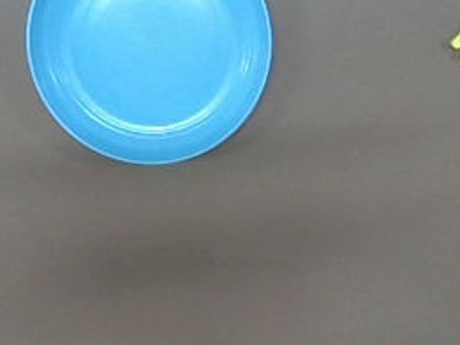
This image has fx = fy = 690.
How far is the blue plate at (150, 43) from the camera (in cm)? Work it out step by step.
Actual size ~ 20.1 cm
Edges: (25, 41), (274, 41)
Apparent size = 274 - 25 = 249 px
Distance from the camera = focal length * actual size / apparent size = 690 * 20.1 / 249 = 55.7 cm
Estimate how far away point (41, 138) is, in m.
0.59
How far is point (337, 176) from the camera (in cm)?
61.0
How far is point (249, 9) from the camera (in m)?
0.56
